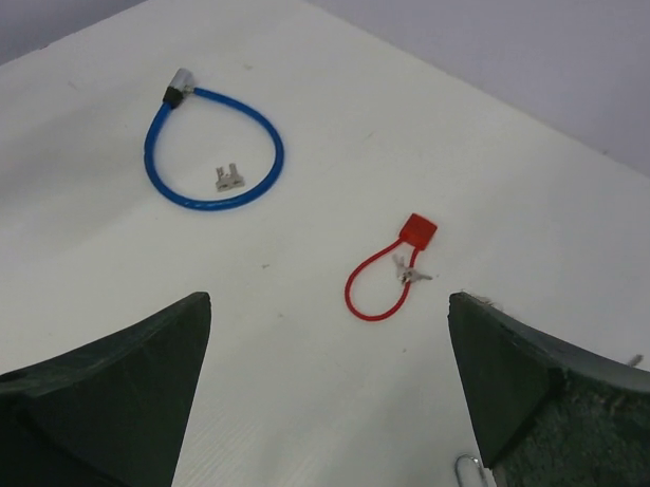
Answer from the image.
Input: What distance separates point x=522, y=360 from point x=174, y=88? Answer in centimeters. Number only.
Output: 60.6
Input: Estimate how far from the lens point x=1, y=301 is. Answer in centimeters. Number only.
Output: 43.2
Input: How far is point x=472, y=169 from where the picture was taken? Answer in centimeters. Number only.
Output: 53.4
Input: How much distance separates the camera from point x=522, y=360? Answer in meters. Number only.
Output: 0.090
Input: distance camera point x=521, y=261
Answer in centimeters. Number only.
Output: 45.9
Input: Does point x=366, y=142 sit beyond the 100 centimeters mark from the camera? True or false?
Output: false
